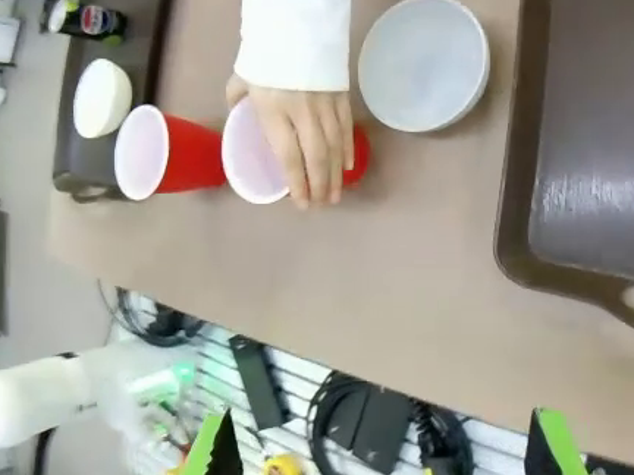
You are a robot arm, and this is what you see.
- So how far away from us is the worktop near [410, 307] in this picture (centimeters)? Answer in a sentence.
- The worktop near [410, 307] lies at roughly 46.2 cm from the camera.
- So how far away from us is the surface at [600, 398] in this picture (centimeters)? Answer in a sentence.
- The surface at [600, 398] lies at roughly 35.6 cm from the camera.
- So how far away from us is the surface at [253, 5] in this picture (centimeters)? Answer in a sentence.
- The surface at [253, 5] lies at roughly 37.6 cm from the camera.
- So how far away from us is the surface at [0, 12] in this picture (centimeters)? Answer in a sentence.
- The surface at [0, 12] lies at roughly 335.5 cm from the camera.
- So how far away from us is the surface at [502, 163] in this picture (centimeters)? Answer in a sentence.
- The surface at [502, 163] lies at roughly 40.8 cm from the camera.
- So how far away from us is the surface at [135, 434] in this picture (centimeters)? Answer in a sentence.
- The surface at [135, 434] lies at roughly 86.9 cm from the camera.
